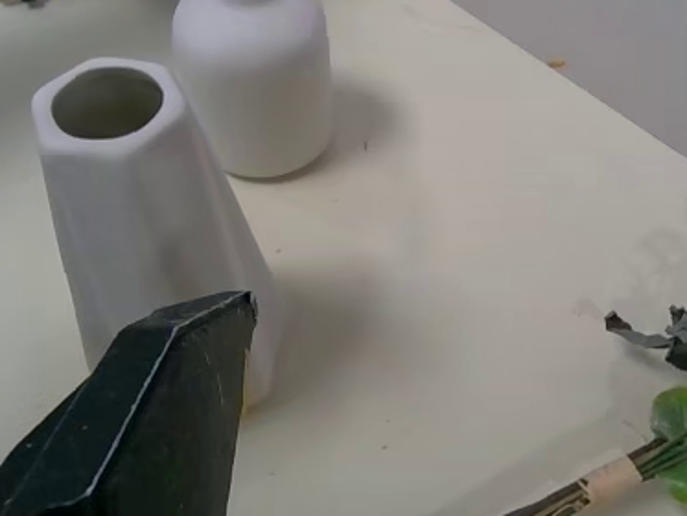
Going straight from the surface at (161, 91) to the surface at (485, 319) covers 18.0 cm.
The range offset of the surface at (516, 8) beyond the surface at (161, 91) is 25.2 cm.
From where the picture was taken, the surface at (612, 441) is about 29.3 cm away.
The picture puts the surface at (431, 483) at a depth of 28.4 cm.
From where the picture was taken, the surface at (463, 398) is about 30.5 cm away.
